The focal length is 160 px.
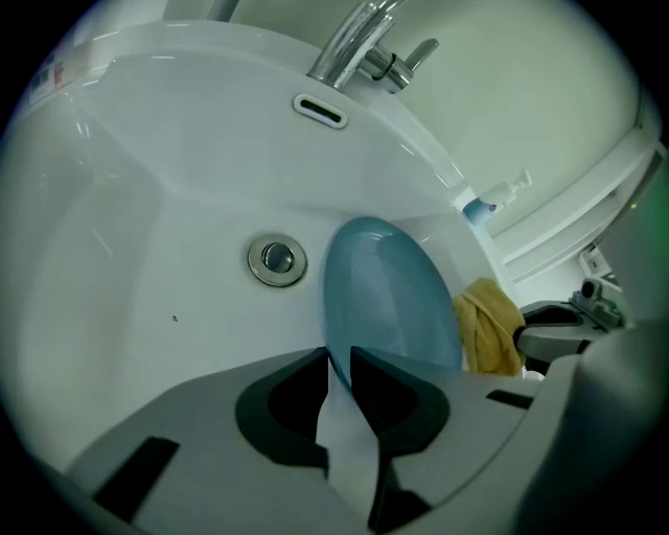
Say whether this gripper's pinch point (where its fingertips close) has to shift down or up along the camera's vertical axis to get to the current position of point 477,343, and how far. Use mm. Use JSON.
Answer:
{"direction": "down", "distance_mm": 21}

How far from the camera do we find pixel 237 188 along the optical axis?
0.144 metres

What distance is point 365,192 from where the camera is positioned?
0.191m

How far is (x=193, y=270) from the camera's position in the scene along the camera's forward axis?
109 millimetres

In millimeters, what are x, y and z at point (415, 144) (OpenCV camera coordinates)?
(135, -217, 216)

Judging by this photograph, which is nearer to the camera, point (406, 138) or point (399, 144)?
point (399, 144)

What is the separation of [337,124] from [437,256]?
26.7cm

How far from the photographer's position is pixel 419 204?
0.741 ft

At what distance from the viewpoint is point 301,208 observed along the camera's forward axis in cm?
18.3

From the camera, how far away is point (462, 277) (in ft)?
0.773

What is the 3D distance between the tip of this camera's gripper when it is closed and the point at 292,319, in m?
0.062

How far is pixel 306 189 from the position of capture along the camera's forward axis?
170 mm

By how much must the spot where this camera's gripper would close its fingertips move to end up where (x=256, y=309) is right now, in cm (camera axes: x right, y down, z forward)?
(-8.0, -1.7, 2.0)

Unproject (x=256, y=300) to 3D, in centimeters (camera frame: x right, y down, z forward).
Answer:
(-7.3, 2.8, 13.3)

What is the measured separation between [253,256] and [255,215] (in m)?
0.049

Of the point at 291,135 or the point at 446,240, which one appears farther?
the point at 446,240

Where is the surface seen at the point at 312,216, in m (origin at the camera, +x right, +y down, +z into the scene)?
(-0.032, -0.066, 0.192)

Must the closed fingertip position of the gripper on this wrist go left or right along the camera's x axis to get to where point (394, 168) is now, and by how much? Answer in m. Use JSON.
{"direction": "right", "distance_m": 0.064}

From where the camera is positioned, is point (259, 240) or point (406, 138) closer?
point (259, 240)

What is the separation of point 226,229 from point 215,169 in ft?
0.214

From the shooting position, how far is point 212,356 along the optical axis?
9.5cm

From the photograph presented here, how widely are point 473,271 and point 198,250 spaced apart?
14.88 inches

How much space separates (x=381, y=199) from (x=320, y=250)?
0.364ft

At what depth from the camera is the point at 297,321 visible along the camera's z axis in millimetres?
146

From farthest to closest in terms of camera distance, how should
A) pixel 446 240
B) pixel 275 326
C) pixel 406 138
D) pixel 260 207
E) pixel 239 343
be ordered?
pixel 446 240 → pixel 406 138 → pixel 260 207 → pixel 275 326 → pixel 239 343

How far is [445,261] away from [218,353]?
345 mm

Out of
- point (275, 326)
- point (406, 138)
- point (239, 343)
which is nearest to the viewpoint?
point (239, 343)
